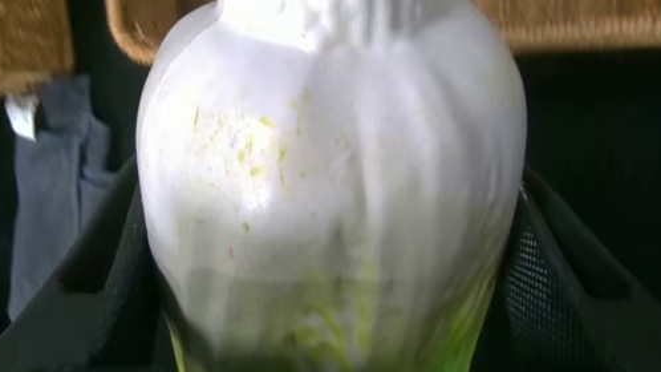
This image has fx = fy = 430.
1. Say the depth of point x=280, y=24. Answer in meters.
0.070
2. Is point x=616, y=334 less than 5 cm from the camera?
no
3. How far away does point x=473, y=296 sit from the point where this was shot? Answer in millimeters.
90
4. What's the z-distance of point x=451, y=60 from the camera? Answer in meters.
0.076
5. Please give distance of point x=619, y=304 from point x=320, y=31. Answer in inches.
2.7
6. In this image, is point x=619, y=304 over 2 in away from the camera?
yes
